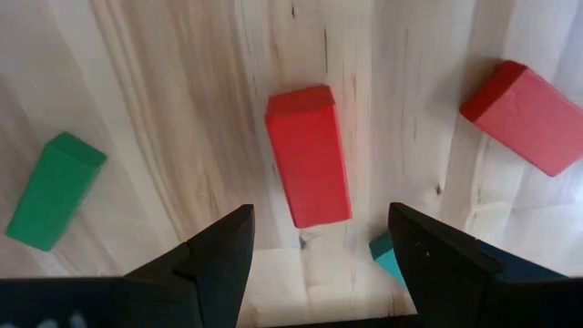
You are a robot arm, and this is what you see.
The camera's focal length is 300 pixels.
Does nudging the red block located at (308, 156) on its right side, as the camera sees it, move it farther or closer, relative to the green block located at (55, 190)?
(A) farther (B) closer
B
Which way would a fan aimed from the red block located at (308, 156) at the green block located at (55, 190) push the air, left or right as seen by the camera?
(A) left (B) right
A
